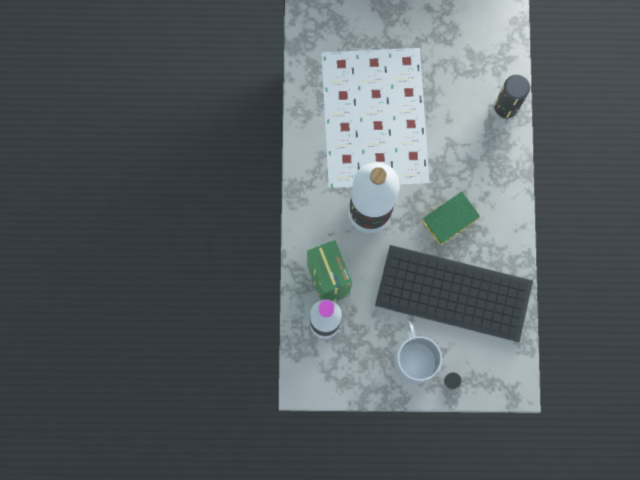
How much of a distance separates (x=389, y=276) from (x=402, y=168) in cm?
23.3

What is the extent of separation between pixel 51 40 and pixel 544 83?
1.419m

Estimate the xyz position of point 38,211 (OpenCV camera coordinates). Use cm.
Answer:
(-78.5, -7.9, 320.8)

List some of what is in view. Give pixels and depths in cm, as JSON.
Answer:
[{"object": "box", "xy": [329, 272], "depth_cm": 218.1}, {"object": "keyboard", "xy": [454, 293], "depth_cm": 233.7}]

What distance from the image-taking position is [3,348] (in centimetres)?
313.3

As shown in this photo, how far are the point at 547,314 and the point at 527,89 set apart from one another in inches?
40.25

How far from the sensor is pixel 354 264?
2364 mm

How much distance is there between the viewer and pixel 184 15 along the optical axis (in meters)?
3.325

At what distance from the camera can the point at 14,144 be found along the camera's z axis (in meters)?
3.245

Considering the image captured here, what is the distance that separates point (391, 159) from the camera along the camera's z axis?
2408 millimetres

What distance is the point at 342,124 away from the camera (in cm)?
242.2

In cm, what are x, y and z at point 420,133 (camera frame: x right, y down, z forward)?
(21.1, -22.4, 242.0)

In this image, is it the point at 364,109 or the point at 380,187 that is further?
the point at 364,109

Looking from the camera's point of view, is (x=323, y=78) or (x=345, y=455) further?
(x=345, y=455)

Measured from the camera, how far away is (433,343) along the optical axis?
2237 millimetres

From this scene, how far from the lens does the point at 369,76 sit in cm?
244.3

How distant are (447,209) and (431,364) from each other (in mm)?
319

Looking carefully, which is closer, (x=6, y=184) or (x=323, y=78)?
(x=323, y=78)
